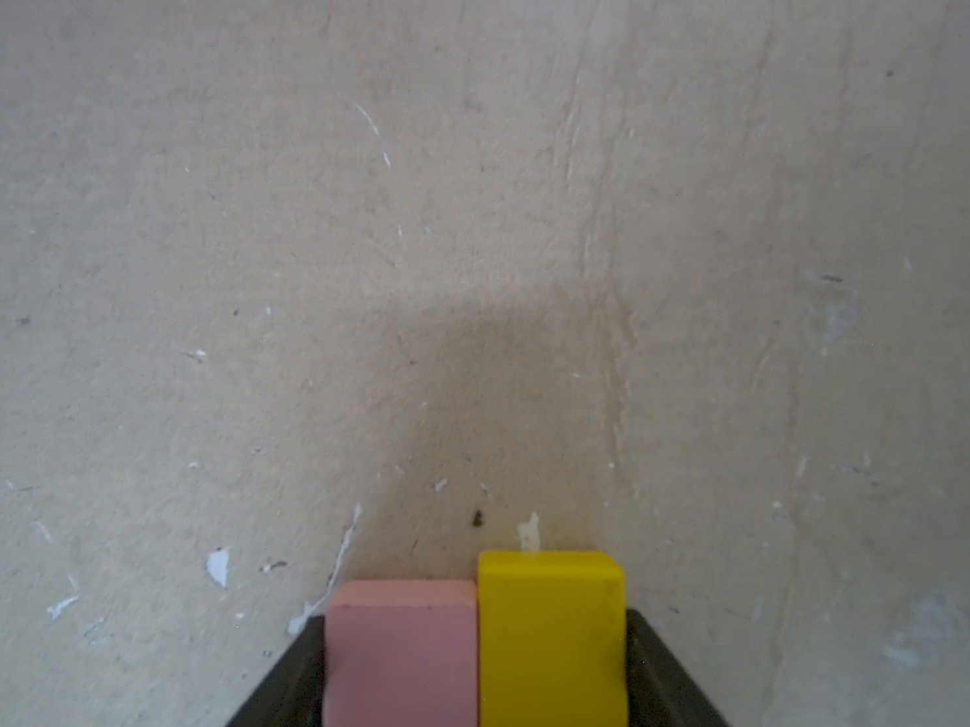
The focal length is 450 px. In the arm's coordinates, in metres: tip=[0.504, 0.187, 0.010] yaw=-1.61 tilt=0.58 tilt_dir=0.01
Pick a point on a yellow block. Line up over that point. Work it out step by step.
Yellow block: pixel (550, 654)
Where the gripper would land: (464, 644)
Gap right in the picture ≈ 0.016 m
Gap up in the picture ≈ 0.003 m
Picture right, in the arm's axes = (cos(yaw), sin(yaw)) = (cos(-1.61), sin(-1.61)) = (-0.039, -0.999)
Picture up, in the arm's axes = (-sin(yaw), cos(yaw)) = (0.999, -0.039)
Move = gap right * picture right + gap up * picture up = 0.016 * (-0.039, -0.999) + 0.003 * (0.999, -0.039) = (0.002, -0.016) m
Goal = tip + move = (0.504, 0.187) + (0.002, -0.016) = (0.506, 0.171) m
Length of the move = sqrt(0.002^2 + (-0.016)^2) = 0.016 m
Lined up before moving (within 0.02 m)? 0.016 < 0.02, so yes
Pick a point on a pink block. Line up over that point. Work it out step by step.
Pink block: pixel (399, 674)
Where the gripper would land: (464, 644)
Gap right in the picture ≈ -0.012 m
Gap up in the picture ≈ -0.001 m
Picture right, in the arm's axes = (cos(yaw), sin(yaw)) = (cos(-1.61), sin(-1.61)) = (-0.039, -0.999)
Picture up, in the arm's axes = (-sin(yaw), cos(yaw)) = (0.999, -0.039)
Move = gap right * picture right + gap up * picture up = -0.012 * (-0.039, -0.999) + (-0.001) * (0.999, -0.039) = (-0.001, 0.012) m
Goal = tip + move = (0.504, 0.187) + (-0.001, 0.012) = (0.503, 0.199) m
Length of the move = sqrt((-0.001)^2 + 0.012^2) = 0.012 m
Lined up before moving (within 0.02 m)? 0.012 < 0.02, so yes
